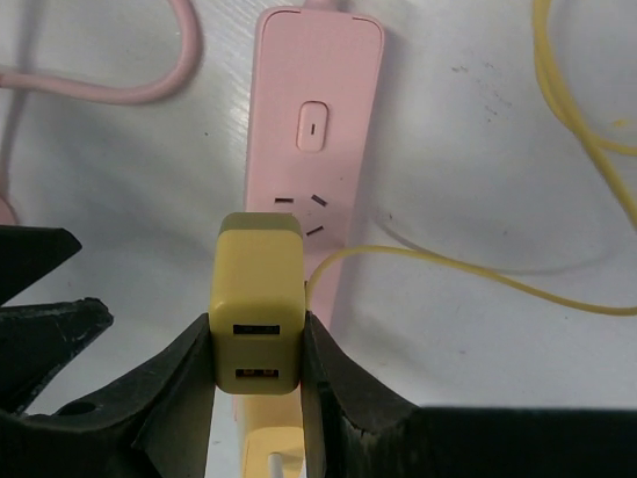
(1) Checking alignment with the pink power strip located at (318, 56): does the arm go left or right? Answer in a sentence.
Solution: Relative to the gripper, the pink power strip located at (318, 56) is on the right.
(2) Is the gripper going to be short of the pink power strip located at (318, 56) even after moving 20 cm in the direction it points? Return a boolean.
Solution: False
(3) how far the yellow adapter located at (257, 308) from gripper fingers
No need to be exact. Answer in a sentence.
Solution: The separation between the fingertips and the yellow adapter located at (257, 308) measures 3 cm.
